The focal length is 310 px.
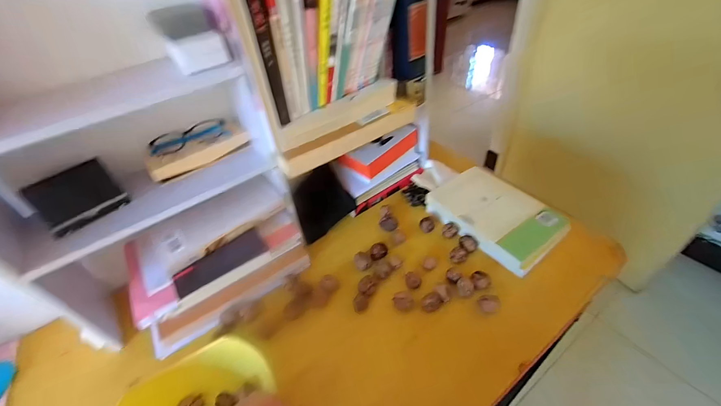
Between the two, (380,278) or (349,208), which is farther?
(349,208)

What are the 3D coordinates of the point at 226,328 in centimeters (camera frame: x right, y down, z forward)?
(-23.5, 22.0, 54.9)

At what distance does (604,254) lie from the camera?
617 millimetres

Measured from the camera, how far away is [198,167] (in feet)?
1.805

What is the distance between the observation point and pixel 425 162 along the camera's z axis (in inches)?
31.52

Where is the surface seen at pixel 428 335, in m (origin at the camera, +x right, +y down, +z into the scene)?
(0.116, 0.226, 0.535)

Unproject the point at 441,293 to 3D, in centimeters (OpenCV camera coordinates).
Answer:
(14.1, 15.7, 54.4)

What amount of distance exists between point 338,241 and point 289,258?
10.7cm

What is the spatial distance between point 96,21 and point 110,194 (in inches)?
18.44

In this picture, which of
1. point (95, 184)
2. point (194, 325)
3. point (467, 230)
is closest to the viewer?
point (95, 184)

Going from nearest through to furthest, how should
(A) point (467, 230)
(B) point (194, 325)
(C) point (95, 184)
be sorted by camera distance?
(C) point (95, 184) < (B) point (194, 325) < (A) point (467, 230)

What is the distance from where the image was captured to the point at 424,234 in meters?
0.690

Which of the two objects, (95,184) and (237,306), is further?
(237,306)

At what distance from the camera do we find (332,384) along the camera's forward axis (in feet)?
1.571

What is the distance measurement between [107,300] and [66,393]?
0.521 feet

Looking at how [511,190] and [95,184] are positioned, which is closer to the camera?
[95,184]

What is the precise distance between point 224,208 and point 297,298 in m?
0.209

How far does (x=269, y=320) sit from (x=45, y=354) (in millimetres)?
422

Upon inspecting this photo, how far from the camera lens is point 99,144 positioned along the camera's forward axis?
0.480m

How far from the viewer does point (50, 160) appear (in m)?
0.445

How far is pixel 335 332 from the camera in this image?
1.756ft

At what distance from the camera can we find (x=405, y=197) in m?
0.752

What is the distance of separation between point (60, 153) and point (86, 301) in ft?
0.968
